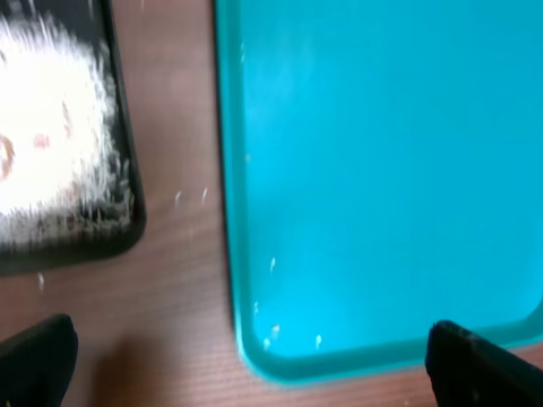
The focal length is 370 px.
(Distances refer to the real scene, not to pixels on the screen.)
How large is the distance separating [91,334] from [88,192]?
0.100 meters

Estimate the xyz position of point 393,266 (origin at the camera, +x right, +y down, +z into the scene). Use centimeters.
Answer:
(9.7, 5.0, 29.9)

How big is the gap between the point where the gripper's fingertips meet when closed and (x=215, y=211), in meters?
0.168

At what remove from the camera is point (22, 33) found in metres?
0.207

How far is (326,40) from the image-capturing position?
256 mm

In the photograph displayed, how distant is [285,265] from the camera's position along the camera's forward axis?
0.903 feet

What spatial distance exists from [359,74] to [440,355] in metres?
0.219

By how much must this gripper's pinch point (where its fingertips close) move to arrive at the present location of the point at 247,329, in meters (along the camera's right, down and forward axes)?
(-0.013, 0.060, 0.176)

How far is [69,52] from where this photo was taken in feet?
0.706

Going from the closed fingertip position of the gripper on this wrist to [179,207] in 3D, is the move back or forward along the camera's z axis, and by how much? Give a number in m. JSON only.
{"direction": "forward", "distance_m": 0.156}

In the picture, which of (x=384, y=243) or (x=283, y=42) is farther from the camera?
(x=384, y=243)

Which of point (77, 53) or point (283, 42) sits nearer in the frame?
point (77, 53)

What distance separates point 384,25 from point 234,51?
11.0 centimetres

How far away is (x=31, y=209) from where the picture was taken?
0.730 feet

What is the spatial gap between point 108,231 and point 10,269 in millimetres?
65

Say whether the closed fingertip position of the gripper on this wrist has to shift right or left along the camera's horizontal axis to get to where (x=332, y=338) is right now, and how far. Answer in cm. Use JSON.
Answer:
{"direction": "right", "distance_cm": 5.4}

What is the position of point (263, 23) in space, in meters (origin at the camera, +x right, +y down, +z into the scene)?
(-0.006, -0.120, 0.243)

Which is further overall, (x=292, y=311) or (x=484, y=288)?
(x=484, y=288)

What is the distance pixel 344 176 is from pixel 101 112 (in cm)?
17.3

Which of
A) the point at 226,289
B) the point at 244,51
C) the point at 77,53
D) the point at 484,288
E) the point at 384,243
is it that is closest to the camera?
the point at 77,53

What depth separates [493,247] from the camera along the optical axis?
0.321 meters

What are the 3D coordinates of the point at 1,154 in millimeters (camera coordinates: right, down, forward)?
(-160, -29, 208)

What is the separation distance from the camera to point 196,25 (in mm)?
235

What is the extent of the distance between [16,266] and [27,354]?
192 mm

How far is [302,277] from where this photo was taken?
11.04 inches

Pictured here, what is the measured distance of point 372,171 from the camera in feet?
0.923

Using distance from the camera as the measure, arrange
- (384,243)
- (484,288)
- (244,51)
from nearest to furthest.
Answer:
(244,51), (384,243), (484,288)
